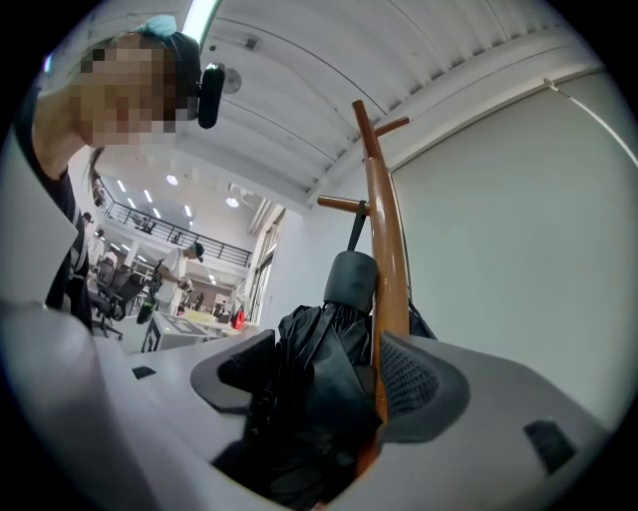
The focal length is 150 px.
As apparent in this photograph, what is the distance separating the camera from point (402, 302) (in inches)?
4.87

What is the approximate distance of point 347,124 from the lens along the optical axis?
1220 millimetres

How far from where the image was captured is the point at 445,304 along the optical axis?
0.659 meters

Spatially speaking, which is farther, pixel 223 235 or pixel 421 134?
pixel 223 235

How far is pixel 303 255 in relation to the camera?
1.873 metres

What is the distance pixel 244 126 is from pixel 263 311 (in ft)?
9.237

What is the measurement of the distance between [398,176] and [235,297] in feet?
18.658

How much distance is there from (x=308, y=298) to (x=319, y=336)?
143.8 cm

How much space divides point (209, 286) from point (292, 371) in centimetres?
690.6

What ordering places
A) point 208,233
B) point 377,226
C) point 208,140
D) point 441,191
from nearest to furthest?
1. point 377,226
2. point 441,191
3. point 208,140
4. point 208,233

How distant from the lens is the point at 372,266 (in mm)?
120

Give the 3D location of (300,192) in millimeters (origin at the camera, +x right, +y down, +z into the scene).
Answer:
(-298, -939, 2078)

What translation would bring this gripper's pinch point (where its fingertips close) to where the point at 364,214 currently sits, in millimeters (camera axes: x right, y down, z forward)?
(62, -107, 77)

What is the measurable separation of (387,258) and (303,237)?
1960 millimetres

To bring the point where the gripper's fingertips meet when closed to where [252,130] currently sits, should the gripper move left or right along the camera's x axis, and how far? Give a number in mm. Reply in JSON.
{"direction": "left", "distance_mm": 761}

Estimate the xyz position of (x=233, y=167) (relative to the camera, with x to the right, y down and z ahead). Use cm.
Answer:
(-108.6, -111.7, 156.4)

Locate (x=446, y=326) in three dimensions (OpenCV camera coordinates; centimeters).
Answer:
(65.6, 36.7, 61.6)

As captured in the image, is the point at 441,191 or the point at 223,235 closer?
the point at 441,191

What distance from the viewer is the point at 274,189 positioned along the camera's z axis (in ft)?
6.091

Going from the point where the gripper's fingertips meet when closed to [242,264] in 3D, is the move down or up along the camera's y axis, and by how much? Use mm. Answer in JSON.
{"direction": "down", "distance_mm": 305}

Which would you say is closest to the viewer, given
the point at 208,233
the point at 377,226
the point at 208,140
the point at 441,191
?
the point at 377,226

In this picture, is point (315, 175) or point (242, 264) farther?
point (242, 264)

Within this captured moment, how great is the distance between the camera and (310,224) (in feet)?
6.517

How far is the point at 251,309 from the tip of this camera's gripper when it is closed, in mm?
5589

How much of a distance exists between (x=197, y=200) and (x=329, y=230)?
6650 millimetres

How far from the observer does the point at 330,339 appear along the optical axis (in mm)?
93

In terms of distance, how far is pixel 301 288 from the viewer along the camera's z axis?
165.5 centimetres
